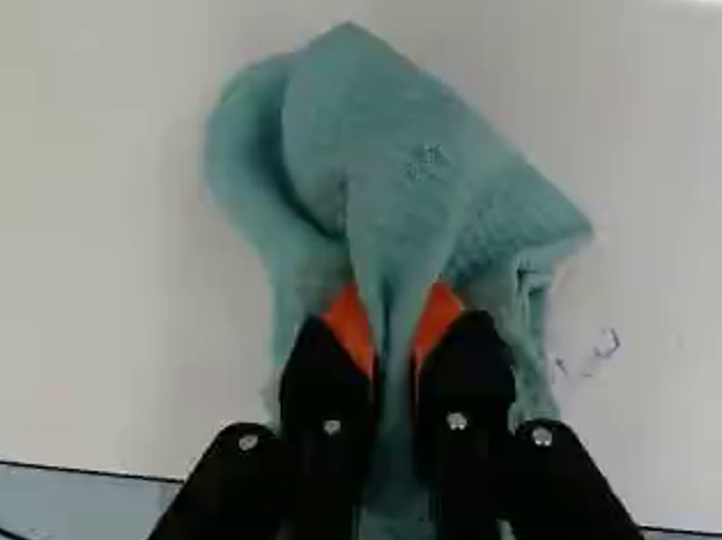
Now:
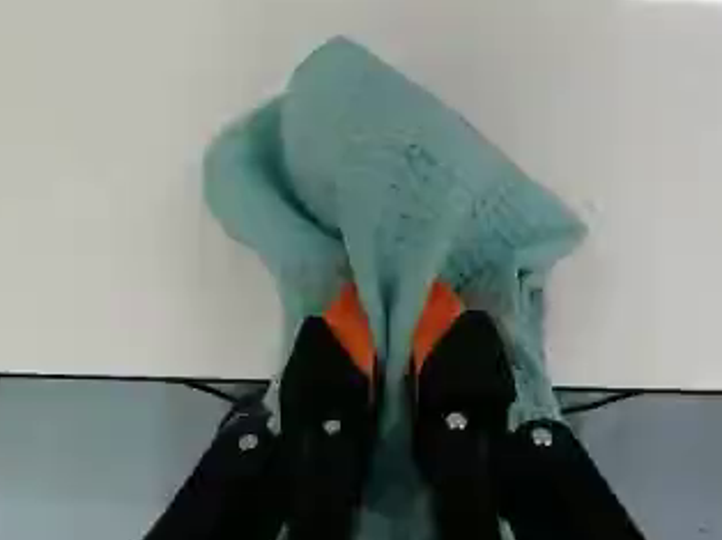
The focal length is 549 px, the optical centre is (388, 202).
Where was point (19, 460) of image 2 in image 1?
hidden
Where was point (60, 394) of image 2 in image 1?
hidden
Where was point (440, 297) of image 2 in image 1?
moved
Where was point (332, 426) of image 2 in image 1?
on the gripper
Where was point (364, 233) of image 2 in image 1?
moved
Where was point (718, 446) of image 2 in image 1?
hidden
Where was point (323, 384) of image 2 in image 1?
on the gripper
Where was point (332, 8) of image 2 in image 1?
hidden
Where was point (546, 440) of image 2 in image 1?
on the gripper
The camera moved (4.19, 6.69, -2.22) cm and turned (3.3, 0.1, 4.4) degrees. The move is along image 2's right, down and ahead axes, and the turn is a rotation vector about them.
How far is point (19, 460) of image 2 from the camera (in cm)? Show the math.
In image 1: hidden, so can't triangulate
Depth ≈ 101.3 cm
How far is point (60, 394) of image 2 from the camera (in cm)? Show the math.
In image 1: hidden, so can't triangulate
Depth ≈ 101.5 cm
